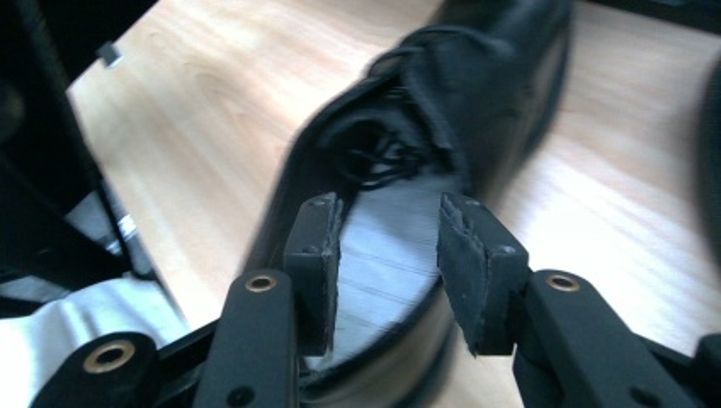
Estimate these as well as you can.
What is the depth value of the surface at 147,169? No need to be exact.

32 cm

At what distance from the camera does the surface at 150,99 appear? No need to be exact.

36 cm

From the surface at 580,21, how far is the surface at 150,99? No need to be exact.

37 cm

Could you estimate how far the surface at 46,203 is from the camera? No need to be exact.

36 cm

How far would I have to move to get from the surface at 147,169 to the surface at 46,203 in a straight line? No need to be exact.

13 cm

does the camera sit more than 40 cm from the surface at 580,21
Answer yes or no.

no

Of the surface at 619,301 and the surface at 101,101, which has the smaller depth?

the surface at 619,301

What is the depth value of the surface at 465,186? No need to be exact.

11 cm

